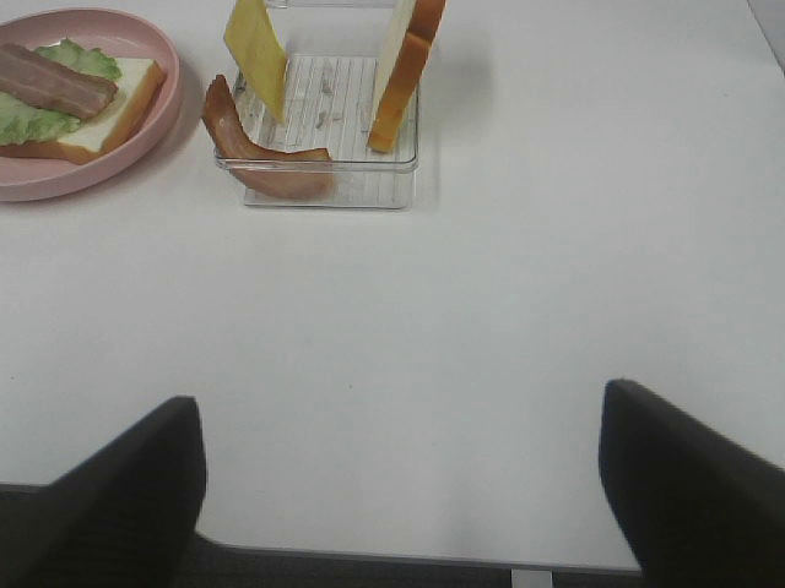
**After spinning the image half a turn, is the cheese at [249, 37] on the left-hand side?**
no

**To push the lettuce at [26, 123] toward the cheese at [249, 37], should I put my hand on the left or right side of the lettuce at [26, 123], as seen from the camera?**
left

